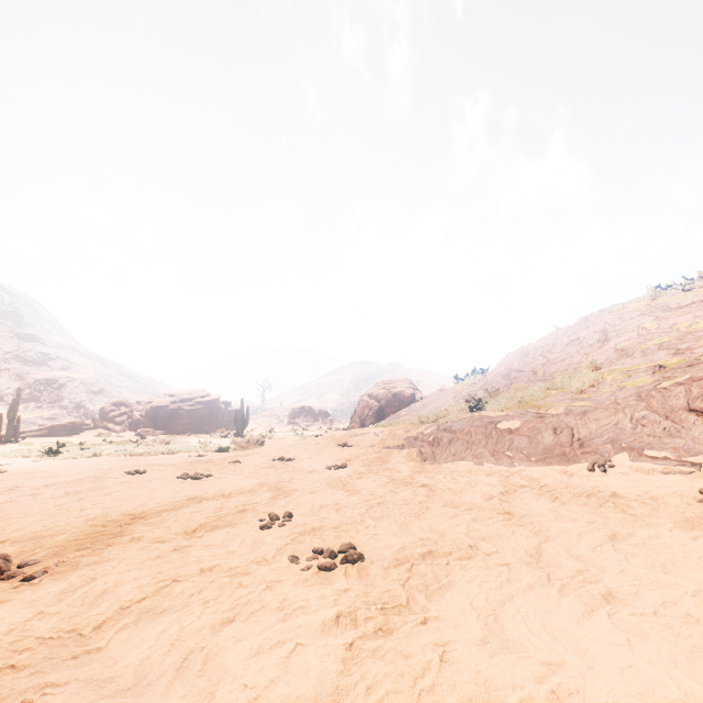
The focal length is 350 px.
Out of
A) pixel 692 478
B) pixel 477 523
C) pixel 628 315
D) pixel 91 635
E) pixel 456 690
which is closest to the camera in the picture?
pixel 456 690

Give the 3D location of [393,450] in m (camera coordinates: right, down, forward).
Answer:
(1.22, 2.86, 10.11)

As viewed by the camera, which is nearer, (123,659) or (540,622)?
(123,659)

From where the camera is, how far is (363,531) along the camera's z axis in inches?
158

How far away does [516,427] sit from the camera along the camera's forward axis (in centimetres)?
804

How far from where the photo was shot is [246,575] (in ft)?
9.66

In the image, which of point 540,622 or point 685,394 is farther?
point 685,394

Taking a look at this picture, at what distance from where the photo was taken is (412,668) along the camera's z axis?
5.83ft

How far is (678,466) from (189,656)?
21.8 ft

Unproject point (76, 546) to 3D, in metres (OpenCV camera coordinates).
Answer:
(-2.90, 2.06, 3.71)

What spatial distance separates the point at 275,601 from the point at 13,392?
75.9m

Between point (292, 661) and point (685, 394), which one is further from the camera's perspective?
point (685, 394)

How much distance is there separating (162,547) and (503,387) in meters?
11.3

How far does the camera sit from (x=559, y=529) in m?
3.84

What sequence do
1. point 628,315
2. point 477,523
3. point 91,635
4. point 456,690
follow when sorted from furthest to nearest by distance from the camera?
point 628,315 → point 477,523 → point 91,635 → point 456,690

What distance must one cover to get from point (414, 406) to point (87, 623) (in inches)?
629

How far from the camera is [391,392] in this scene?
24.7m

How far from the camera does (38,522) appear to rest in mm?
4586

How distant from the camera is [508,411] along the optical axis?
891 centimetres

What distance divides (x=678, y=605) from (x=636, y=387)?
6233mm

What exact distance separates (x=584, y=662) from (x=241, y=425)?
2730 centimetres

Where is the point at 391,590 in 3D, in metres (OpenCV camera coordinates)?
(0.30, 1.77, 2.61)

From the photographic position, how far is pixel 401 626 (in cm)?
215
